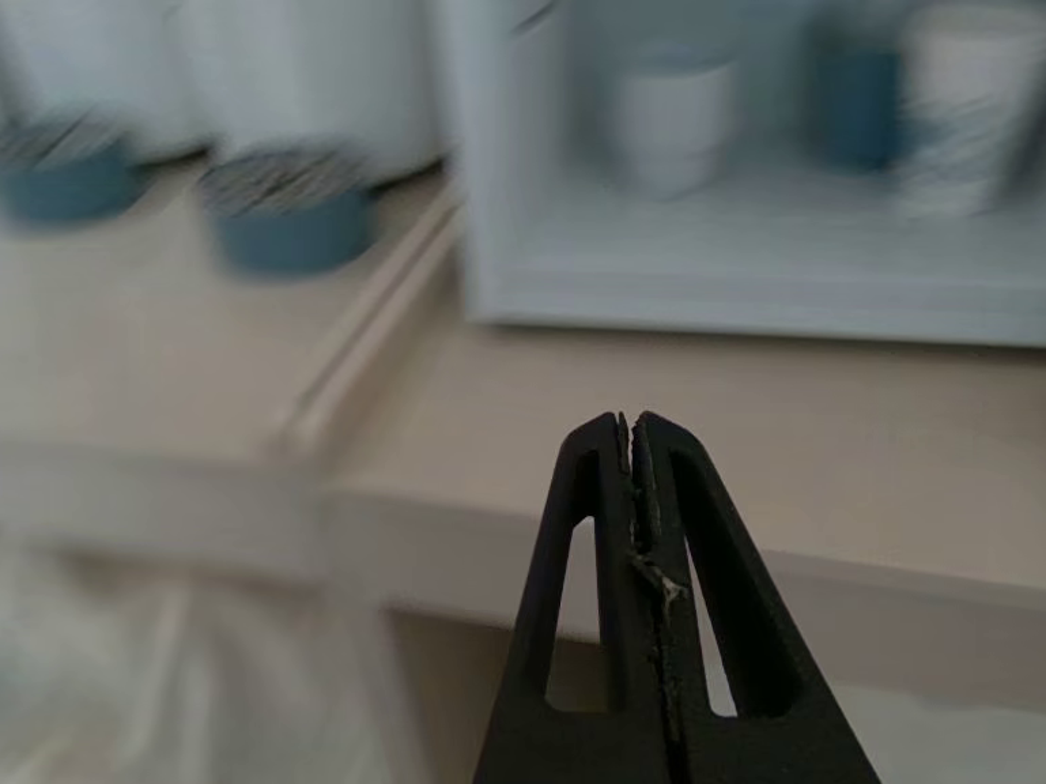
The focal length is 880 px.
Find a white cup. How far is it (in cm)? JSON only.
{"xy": [676, 104], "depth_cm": 51.0}
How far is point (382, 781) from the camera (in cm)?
80.0
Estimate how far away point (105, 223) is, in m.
0.679
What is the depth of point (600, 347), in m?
0.520
